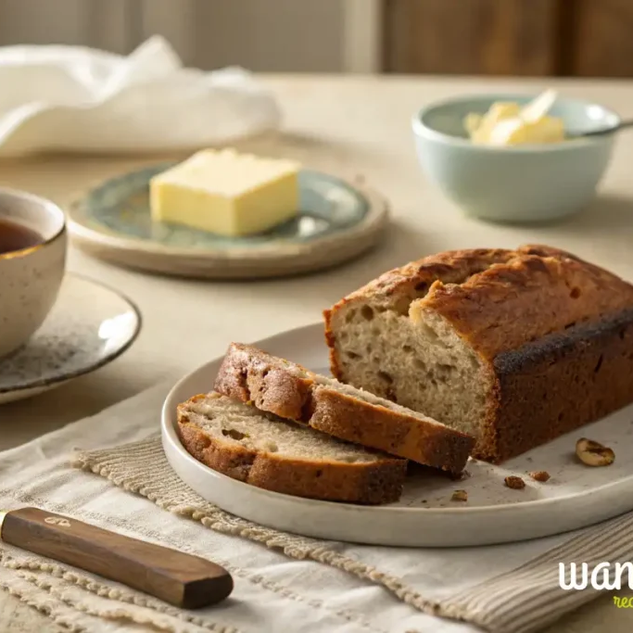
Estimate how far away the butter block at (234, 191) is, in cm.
125.7
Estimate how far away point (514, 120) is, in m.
1.277
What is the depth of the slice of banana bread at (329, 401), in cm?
97.2
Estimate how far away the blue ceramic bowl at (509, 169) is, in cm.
126.8
